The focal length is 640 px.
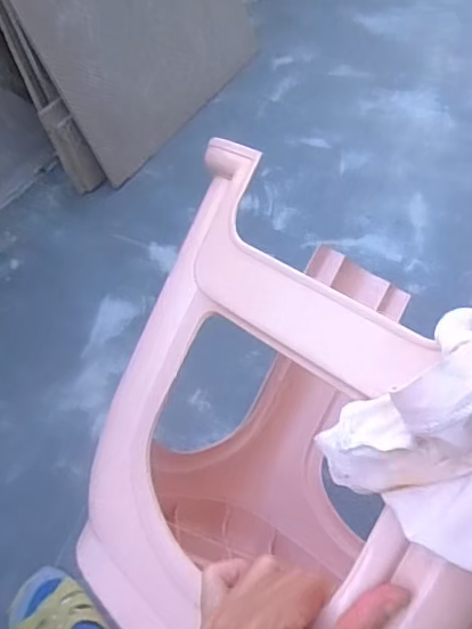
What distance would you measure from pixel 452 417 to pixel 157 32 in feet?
4.41

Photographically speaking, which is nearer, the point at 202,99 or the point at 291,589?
the point at 291,589

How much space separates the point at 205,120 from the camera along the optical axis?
149.1 cm

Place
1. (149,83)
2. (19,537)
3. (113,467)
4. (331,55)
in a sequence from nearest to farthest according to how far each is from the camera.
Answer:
(113,467) → (19,537) → (149,83) → (331,55)

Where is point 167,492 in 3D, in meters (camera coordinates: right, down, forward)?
(-0.058, 0.152, 0.577)

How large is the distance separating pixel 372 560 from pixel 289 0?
1.99 metres

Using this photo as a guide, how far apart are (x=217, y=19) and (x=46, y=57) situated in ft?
1.77

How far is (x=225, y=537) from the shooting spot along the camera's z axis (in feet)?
2.00

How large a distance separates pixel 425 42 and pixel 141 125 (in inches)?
35.17

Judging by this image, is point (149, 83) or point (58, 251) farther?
point (149, 83)

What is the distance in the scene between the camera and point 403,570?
324 mm

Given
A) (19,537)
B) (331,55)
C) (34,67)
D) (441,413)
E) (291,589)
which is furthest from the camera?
(331,55)

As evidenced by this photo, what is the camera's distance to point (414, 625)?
0.33 meters

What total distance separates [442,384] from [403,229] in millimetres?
987

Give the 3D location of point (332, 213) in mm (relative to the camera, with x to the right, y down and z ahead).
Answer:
(193, -203, 1254)

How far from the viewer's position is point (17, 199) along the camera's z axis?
4.284ft

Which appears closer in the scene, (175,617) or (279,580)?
(279,580)

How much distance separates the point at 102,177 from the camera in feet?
4.35

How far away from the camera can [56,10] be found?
3.881ft

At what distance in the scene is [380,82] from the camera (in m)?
1.59

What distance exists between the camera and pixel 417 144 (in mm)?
1392

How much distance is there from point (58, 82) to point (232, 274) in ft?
3.23

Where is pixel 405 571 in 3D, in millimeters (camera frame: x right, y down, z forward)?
(85, 127, 324)
